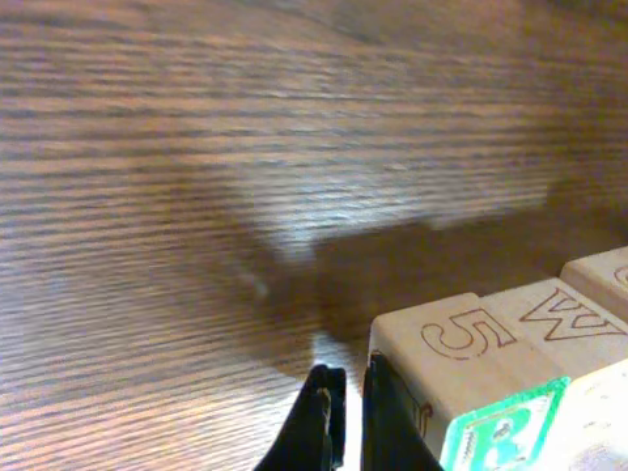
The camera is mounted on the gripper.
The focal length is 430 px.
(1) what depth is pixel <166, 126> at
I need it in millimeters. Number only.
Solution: 66
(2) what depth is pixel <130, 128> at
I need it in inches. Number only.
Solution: 2.5
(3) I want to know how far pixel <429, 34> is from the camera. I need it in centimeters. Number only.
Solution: 7.3
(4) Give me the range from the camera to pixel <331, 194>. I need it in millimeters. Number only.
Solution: 81
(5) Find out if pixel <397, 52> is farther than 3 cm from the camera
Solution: yes
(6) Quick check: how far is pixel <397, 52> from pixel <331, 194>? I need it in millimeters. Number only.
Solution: 27
